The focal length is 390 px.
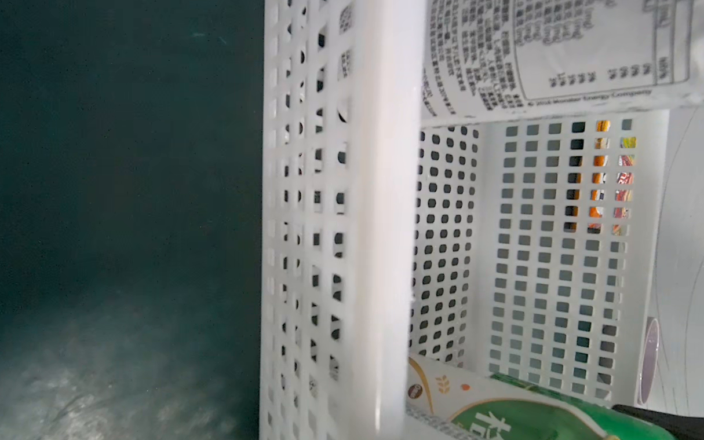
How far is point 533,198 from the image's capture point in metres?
0.270

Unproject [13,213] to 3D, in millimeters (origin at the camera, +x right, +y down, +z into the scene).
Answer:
(-97, -1, 112)

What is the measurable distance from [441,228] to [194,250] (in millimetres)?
161

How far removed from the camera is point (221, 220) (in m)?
0.155

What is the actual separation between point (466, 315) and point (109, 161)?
241 mm

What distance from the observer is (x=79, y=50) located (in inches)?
4.82

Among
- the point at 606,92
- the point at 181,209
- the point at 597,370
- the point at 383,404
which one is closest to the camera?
the point at 383,404

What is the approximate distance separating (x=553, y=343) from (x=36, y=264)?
0.286 meters

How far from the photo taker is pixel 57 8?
0.118 m

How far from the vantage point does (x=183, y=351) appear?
146 millimetres

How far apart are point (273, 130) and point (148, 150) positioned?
4.4 centimetres

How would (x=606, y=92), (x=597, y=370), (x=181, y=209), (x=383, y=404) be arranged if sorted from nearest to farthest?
1. (x=383, y=404)
2. (x=606, y=92)
3. (x=181, y=209)
4. (x=597, y=370)

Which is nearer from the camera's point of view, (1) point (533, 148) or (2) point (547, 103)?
(2) point (547, 103)

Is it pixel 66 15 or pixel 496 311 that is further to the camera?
pixel 496 311

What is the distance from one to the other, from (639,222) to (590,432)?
145mm

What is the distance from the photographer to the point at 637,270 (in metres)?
0.241

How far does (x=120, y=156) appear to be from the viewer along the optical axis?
13.0cm

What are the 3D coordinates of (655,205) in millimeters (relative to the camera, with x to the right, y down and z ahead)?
(182, -7, 236)

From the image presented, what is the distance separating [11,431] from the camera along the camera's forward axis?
0.111m

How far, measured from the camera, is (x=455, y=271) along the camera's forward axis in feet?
0.887

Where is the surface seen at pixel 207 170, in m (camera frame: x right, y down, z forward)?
(-0.055, -0.017, 0.151)

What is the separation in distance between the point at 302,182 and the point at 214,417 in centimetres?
10.4

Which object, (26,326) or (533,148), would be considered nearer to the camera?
(26,326)
